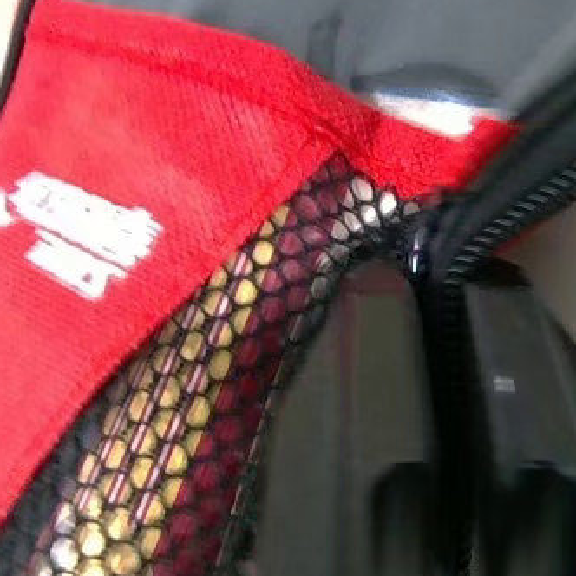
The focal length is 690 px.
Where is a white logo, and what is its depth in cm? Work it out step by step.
Position in the image: (92, 240)
Edges: (43, 270), (89, 192)
Apparent size = sqrt((89 - 43)**2 + (270 - 192)**2) = 91 px
Actual size ~ 1.4 cm
Depth = focal length * actual size / apparent size = 690 * 1.4 / 91 = 10.6 cm
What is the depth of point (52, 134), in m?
0.119
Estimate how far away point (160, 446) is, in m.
0.088
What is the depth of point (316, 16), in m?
0.119
